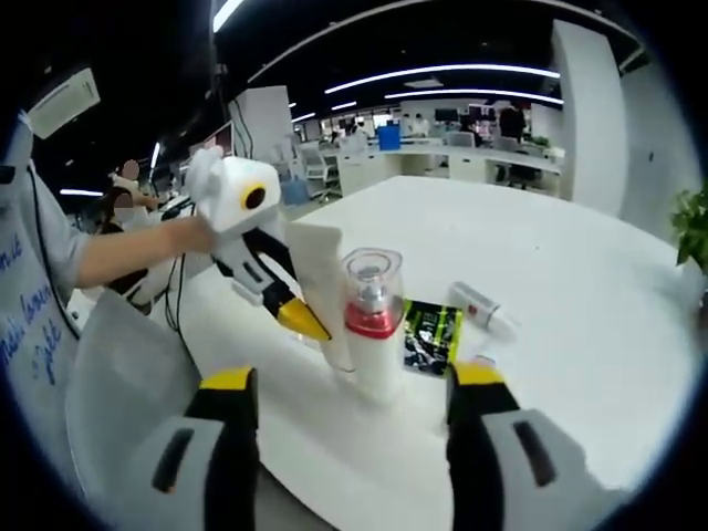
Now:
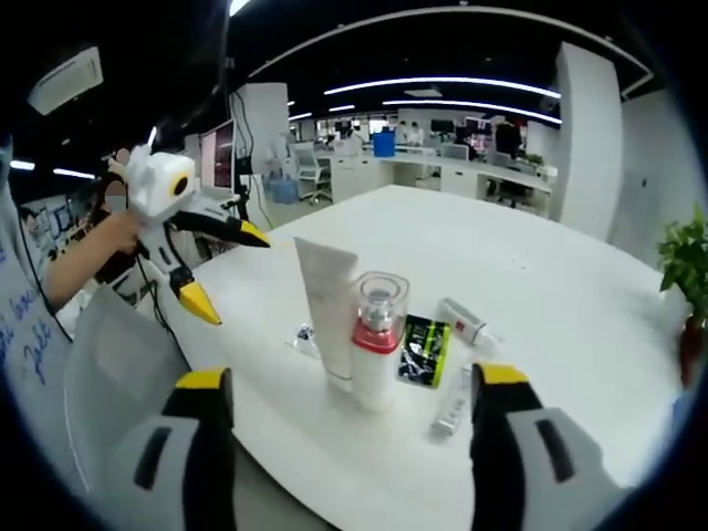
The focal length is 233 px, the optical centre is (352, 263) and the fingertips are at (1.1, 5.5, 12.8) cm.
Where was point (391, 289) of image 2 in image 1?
[381, 264]
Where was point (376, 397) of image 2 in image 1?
[379, 388]
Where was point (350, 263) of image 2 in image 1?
[336, 241]
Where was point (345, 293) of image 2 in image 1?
[336, 275]
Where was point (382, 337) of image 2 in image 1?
[377, 320]
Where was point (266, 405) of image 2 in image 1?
[271, 405]
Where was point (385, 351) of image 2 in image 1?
[382, 335]
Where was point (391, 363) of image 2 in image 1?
[393, 350]
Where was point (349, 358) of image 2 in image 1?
[348, 348]
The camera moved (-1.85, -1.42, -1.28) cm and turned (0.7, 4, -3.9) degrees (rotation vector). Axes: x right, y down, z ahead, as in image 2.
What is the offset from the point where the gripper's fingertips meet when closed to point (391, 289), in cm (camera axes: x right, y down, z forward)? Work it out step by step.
Match in image 1: (381, 264)
Lens distortion: small
Corrected for the turn = (381, 264) rotated by (-0.7, -4, 3.9) degrees = (364, 268)
Shift in x = 364 − 391 = -27 px
Pixels from centre = 364 − 352 = 12 px
Depth = (focal length × move right − pixels from centre × move ahead) ÷ shift = (233 × (-1.85) − 12 × (-1.28)) ÷ (-27) = (-431.05 − (-15.36)) ÷ (-27) = -415.69 ÷ (-27) = 15.4 cm
Right of the camera = (x − centre x) × depth ÷ focal length = (391 − 352) × 15.4 ÷ 233 = 2.6 cm
Down from the camera = (y − centre y) × depth ÷ focal length = (289 − 263) × 15.4 ÷ 233 = 1.7 cm
Offset = (right, down, depth) − fingertips = (2.6, 1.7, 15.4) − (1.1, 5.5, 12.8) = (1.5, -3.8, 2.6) cm
Between the fingers? no
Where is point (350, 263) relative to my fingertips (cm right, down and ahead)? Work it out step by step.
Match in image 1: (336, 241)
Lens distortion: small
Corrected for the turn = (336, 241) rotated by (-0.7, -4, 3.9) degrees = (321, 242)
Shift in x = 321 − 350 = -29 px
Pixels from centre = 321 − 352 = -31 px
Depth = (focal length × move right − pixels from centre × move ahead) ÷ shift = (233 × (-1.85) − (-31) × (-1.28)) ÷ (-29) = (-431.05 − 39.68) ÷ (-29) = -470.73 ÷ (-29) = 16.2 cm
Right of the camera = (x − centre x) × depth ÷ focal length = (350 − 352) × 16.2 ÷ 233 = -0.1 cm
Down from the camera = (y − centre y) × depth ÷ focal length = (263 − 263) × 16.2 ÷ 233 = 0.0 cm
Offset = (right, down, depth) − fingertips = (-0.1, 0.0, 16.2) − (1.1, 5.5, 12.8) = (-1.2, -5.5, 3.4) cm
Between the fingers? no
